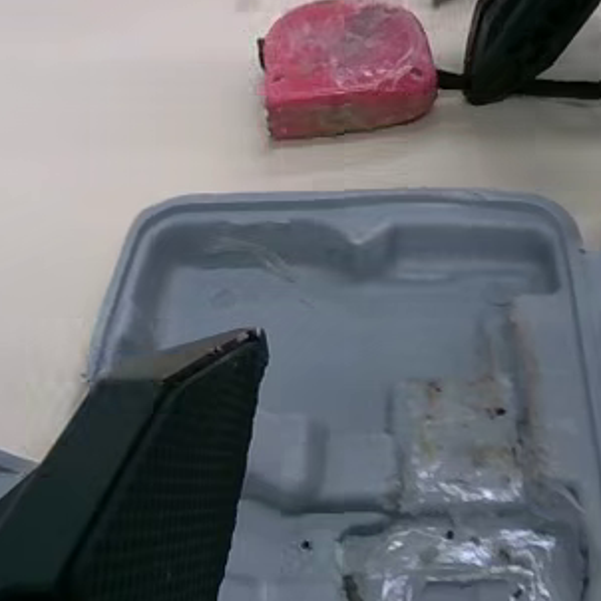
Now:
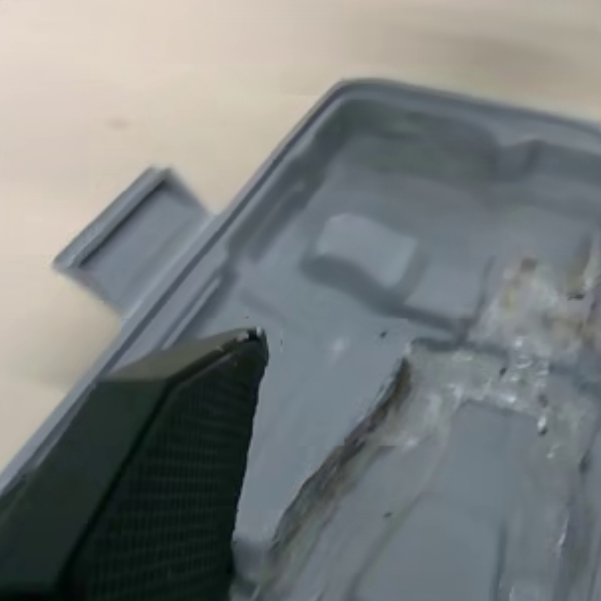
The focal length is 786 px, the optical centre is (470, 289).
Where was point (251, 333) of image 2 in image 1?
on the gripper
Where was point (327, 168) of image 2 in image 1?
[155, 329]
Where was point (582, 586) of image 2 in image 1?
out of view
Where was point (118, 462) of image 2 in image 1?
on the gripper
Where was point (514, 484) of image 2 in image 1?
out of view
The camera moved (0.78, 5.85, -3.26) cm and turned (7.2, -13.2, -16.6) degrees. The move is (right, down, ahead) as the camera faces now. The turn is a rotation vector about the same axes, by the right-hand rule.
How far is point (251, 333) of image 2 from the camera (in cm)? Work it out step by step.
Same point in image 1: it moves with the camera, so can't triangulate
Estimated depth ≈ 10.1 cm
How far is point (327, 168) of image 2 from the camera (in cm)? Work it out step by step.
Same point in image 1: (155, 329)
Lens distortion: small
Corrected for the turn = (155, 329) rotated by (-7.2, 13.2, 16.6) degrees = (335, 361)
Parallax in y = 361 − 168 = 193 px
Pixels from centre = 361 − 289 = 72 px
Depth = (focal length × move down − pixels from centre × move ahead) ÷ parallax = (786 × 5.85 − 72 × (-3.26)) ÷ 193 = (4598.1 − (-234.72)) ÷ 193 = 4832.82 ÷ 193 = 25.0 cm
